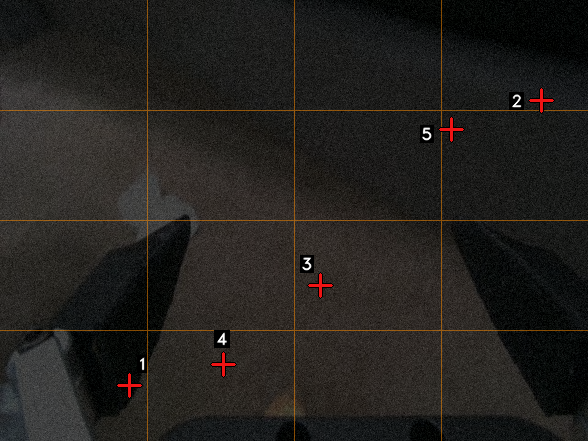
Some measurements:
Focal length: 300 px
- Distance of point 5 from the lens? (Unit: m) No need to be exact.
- Its depth is about 0.30 m.
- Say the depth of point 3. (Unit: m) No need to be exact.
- Roughly 0.35 m.
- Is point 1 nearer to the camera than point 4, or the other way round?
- Closer: point 1
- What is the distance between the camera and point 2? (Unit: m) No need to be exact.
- Maybe 0.25 m.
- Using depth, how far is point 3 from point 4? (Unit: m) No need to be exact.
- The distance is about 0.12 m.
